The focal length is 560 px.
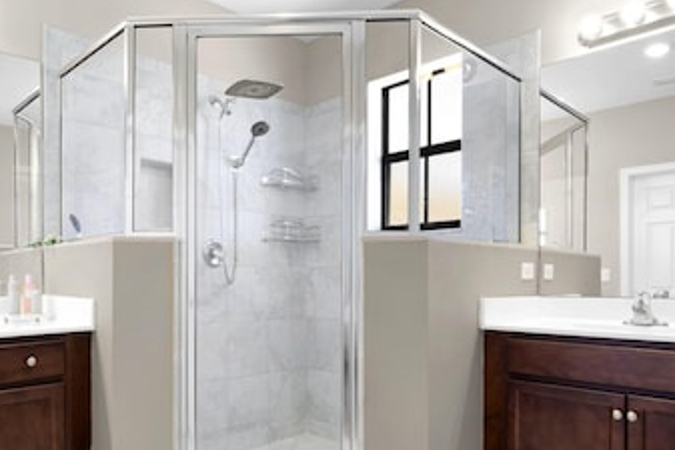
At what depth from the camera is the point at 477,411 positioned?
2.25m

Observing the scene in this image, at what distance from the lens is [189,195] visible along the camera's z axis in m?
2.13

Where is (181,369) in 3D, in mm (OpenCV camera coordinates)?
(-593, 545, 2010)

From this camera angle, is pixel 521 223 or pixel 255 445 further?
pixel 521 223

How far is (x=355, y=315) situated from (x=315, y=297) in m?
0.22

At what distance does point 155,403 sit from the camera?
1.95 metres

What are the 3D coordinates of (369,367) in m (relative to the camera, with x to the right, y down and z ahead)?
(0.11, 0.53, 2.05)

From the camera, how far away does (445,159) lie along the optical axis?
2651mm

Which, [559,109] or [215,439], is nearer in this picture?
[215,439]

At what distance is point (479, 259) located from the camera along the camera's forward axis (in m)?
2.37

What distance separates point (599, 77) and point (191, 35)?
178 cm

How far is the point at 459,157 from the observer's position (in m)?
2.77

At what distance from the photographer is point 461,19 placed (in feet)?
10.8

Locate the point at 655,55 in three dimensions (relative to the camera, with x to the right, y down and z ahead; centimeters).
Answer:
(129, -68, 262)

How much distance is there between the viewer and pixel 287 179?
2410 mm

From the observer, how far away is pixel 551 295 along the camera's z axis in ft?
8.84

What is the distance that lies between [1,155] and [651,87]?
2.80m

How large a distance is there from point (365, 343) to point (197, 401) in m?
0.68

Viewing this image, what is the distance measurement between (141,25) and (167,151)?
1.70 feet

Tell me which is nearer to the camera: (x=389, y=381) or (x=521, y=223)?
(x=389, y=381)

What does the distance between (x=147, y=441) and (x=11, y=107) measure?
1665mm
